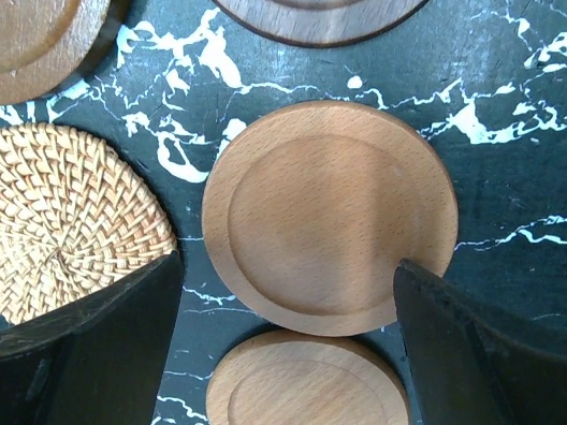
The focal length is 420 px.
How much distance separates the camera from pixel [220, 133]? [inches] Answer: Roughly 5.8 in.
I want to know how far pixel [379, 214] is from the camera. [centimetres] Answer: That's 14.4 cm.
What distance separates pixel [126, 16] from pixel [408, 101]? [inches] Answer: I get 3.8 in.
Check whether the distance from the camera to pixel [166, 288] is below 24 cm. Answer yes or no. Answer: yes
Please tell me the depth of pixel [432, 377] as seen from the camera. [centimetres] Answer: The depth is 10.8 cm.
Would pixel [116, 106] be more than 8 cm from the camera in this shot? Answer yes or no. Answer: yes
